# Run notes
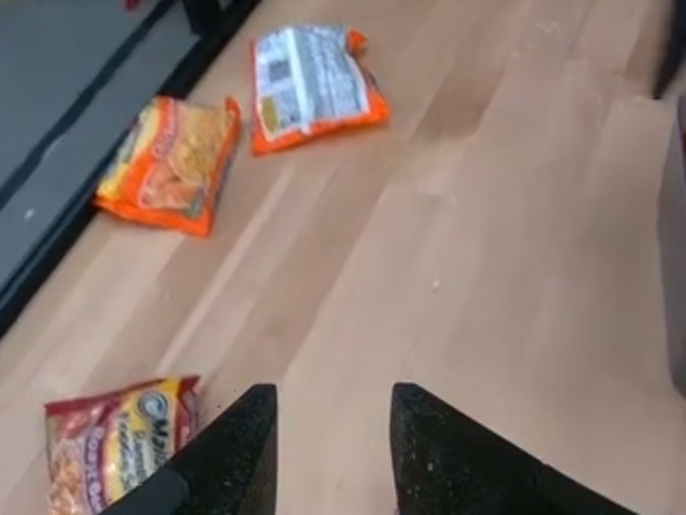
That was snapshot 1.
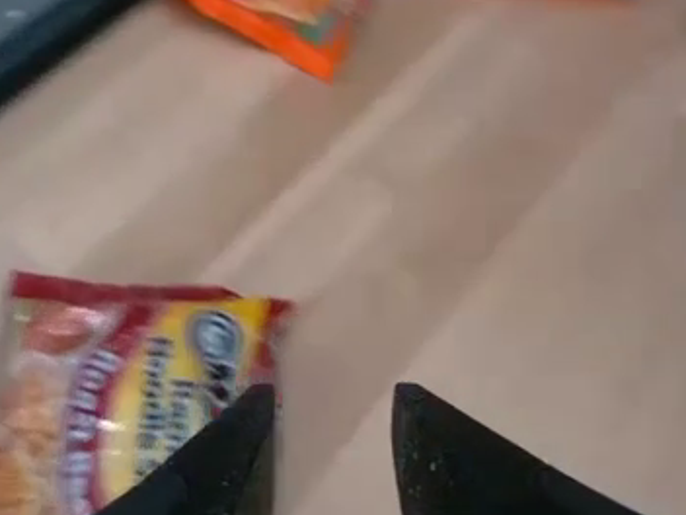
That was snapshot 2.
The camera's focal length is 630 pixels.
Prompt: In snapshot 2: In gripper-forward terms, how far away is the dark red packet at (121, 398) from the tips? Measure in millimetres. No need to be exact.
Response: ~87 mm

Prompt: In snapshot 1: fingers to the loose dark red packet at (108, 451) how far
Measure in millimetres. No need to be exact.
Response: ~313 mm

